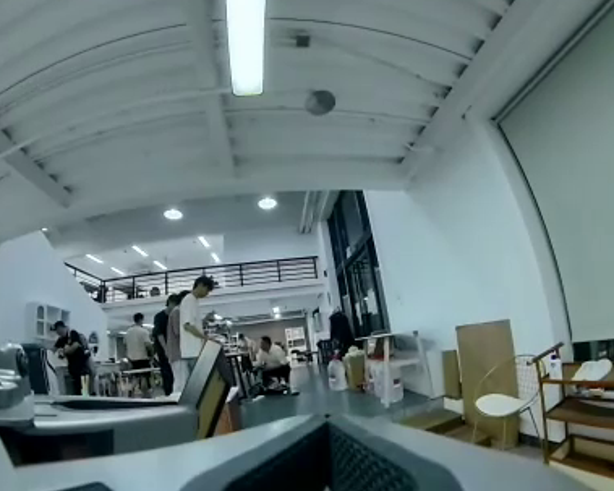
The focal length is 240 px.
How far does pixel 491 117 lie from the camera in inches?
67.61

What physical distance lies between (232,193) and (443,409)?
3096 millimetres

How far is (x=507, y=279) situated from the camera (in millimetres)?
1462

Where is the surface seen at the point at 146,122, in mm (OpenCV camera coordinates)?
(-1327, -1063, 1814)

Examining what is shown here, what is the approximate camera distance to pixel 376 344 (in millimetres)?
3116

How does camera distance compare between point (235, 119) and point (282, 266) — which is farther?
point (282, 266)

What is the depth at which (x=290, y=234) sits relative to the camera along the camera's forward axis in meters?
5.074

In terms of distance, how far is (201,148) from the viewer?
2221mm

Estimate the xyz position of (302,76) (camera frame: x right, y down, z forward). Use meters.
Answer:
(-0.053, -1.277, 1.723)

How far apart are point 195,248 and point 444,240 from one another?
447.6 cm

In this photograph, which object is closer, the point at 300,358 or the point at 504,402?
the point at 504,402

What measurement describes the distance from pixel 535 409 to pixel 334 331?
369.1cm

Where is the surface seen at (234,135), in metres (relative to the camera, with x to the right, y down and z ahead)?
(-0.662, -1.011, 2.165)

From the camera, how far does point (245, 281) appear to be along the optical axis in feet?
15.466

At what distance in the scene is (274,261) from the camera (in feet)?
15.883

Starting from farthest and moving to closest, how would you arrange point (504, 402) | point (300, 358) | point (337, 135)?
1. point (300, 358)
2. point (337, 135)
3. point (504, 402)

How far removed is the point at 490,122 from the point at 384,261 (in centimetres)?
227.5

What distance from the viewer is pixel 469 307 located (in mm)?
1848

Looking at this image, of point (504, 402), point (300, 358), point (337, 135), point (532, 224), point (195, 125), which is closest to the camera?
point (504, 402)

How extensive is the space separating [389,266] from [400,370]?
1.466m

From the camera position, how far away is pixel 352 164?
2688 millimetres

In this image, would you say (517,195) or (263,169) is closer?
(517,195)

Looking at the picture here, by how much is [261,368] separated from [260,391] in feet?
1.390
